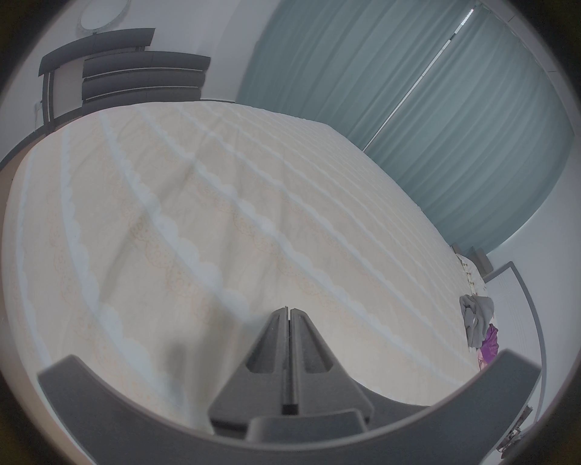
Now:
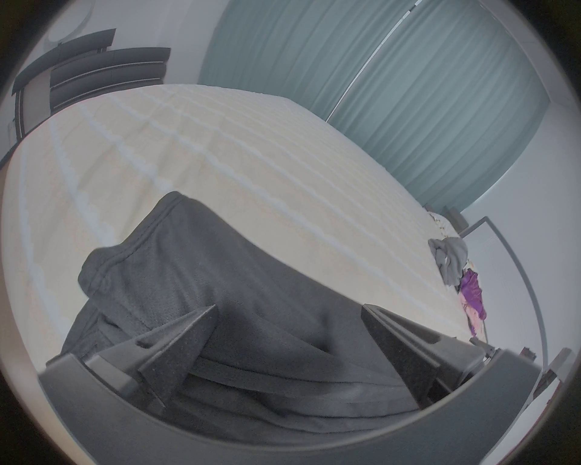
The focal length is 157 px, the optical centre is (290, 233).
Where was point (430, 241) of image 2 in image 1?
[461, 298]
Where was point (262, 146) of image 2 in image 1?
[330, 213]
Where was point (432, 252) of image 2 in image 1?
[462, 311]
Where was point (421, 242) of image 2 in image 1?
[456, 303]
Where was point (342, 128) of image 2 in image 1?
[379, 159]
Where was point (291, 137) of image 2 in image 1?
[350, 189]
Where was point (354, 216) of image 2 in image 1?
[413, 299]
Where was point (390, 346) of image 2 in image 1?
on the gripper
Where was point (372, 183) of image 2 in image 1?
[418, 238]
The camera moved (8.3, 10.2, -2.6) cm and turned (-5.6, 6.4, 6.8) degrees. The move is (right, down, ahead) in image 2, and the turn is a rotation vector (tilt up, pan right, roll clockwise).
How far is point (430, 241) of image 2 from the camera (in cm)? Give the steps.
Match in image 1: (461, 298)
Lens distortion: too large to triangulate
Depth by eye ≈ 50.2 cm
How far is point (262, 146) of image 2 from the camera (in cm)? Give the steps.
Match in image 1: (330, 213)
Lens distortion: too large to triangulate
Depth by eye ≈ 27.1 cm
